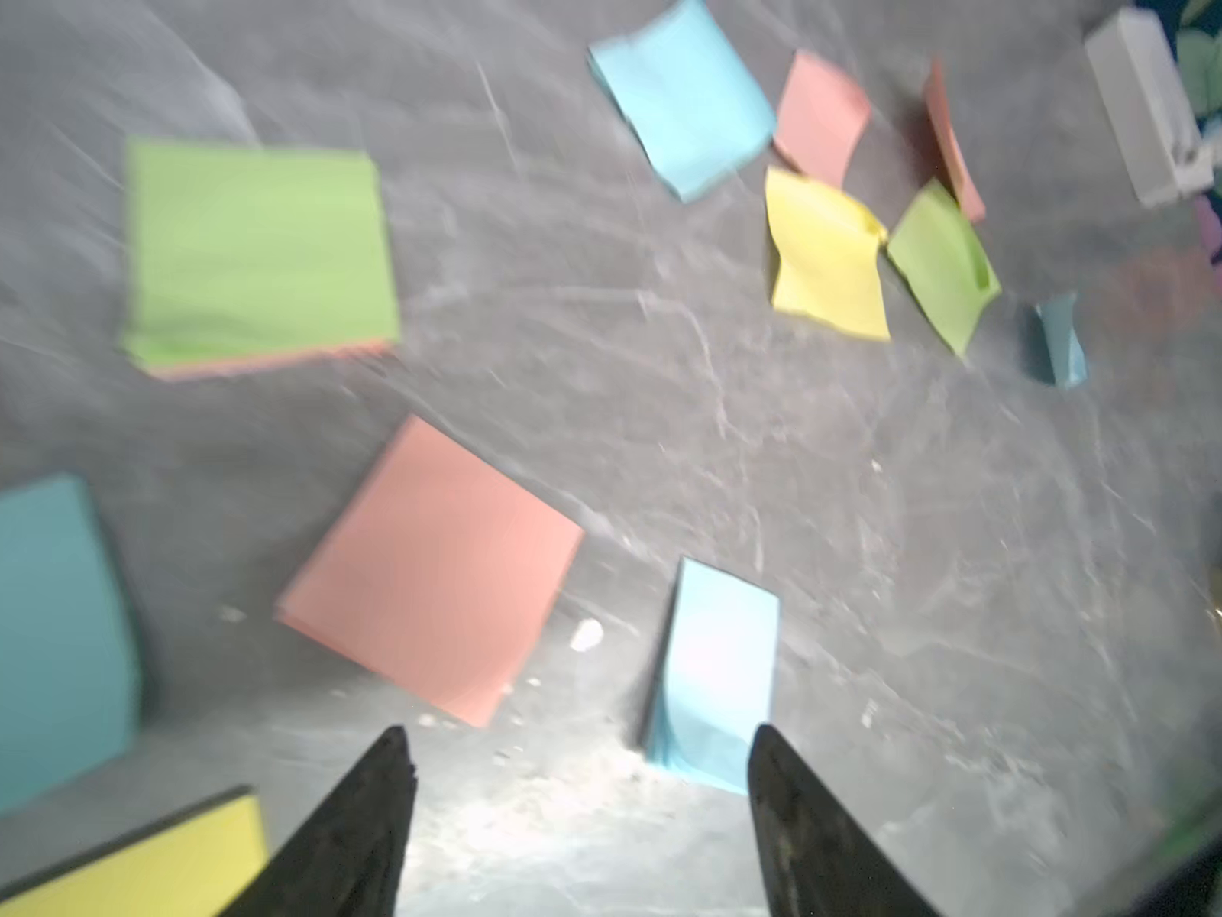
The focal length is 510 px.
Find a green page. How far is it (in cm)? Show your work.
Position in the image: (260, 253)
Opposite edges: (260, 357), (266, 150)
Apparent size = √((266 - 260)² + (357 - 150)²) = 207 px
True size ≈ 7.5 cm
Distance from the camera = focal length × true size / apparent size = 510 × 7.5 / 207 = 18.5 cm
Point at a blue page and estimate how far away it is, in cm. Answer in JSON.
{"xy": [11, 676], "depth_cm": 13.8}
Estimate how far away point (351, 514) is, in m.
0.178
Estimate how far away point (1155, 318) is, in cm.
41.2
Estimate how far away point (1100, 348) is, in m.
0.375
